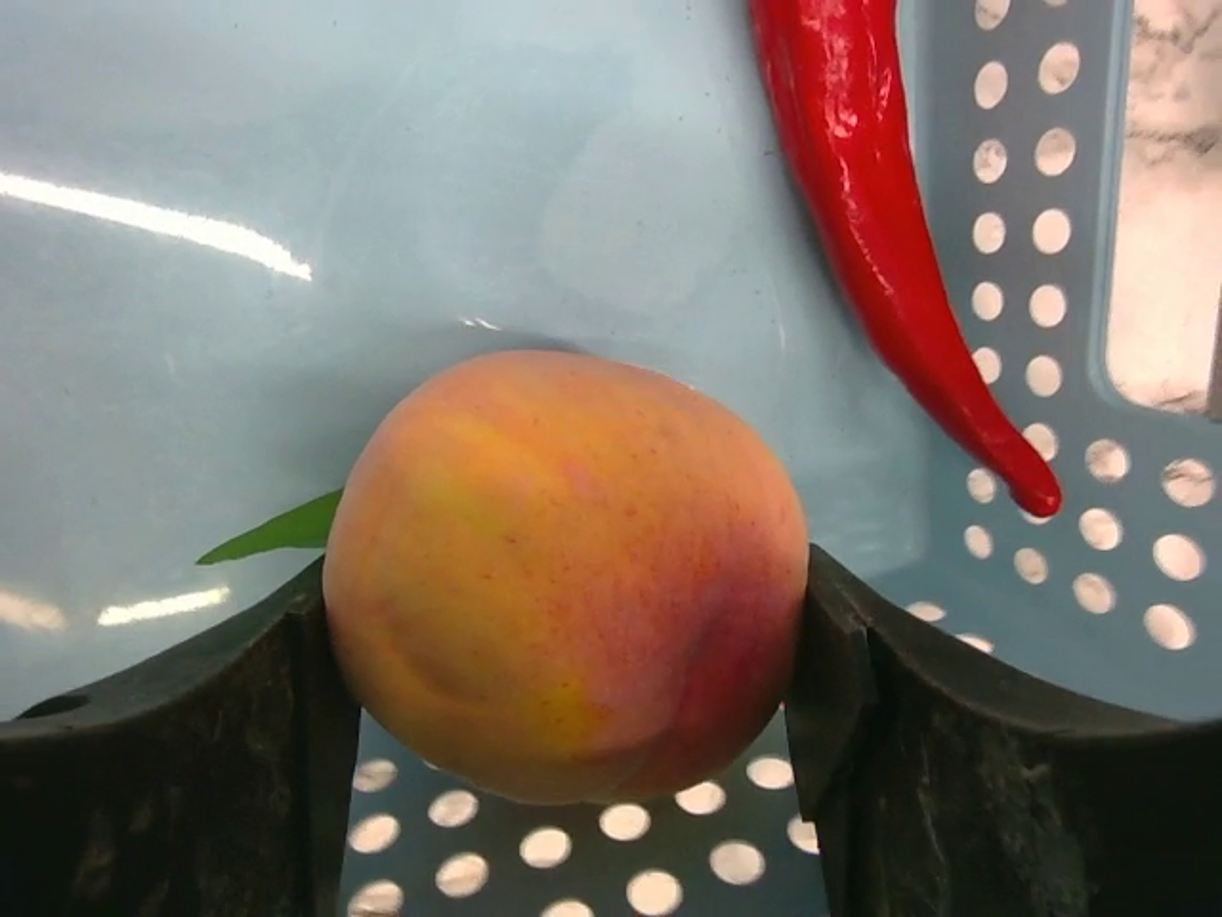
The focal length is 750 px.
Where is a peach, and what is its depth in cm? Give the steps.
Location: (566, 562)
Edge pixels: (330, 533), (797, 627)
Apparent size = sqrt((797 - 330)^2 + (627 - 533)^2) = 476 px
True size ≈ 6.8 cm
Depth = focal length * true size / apparent size = 750 * 6.8 / 476 = 10.7 cm
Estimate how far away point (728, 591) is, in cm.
10.8
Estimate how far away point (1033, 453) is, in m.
0.160
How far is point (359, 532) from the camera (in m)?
0.106
